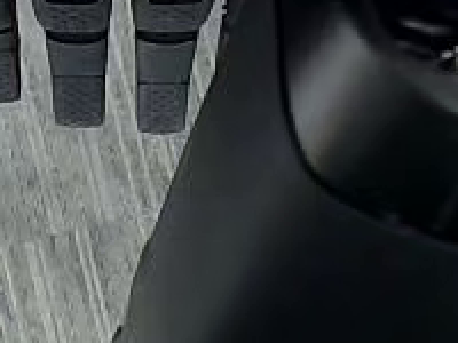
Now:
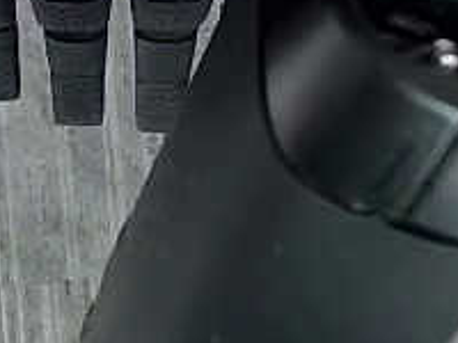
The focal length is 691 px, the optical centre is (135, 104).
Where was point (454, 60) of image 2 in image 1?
on the gripper
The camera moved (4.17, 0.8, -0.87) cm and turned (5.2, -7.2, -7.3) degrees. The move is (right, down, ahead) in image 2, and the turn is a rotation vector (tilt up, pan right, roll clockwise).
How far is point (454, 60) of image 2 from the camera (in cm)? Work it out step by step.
Match in image 1: it moves with the camera, so can't triangulate
Depth by eye ≈ 5.5 cm
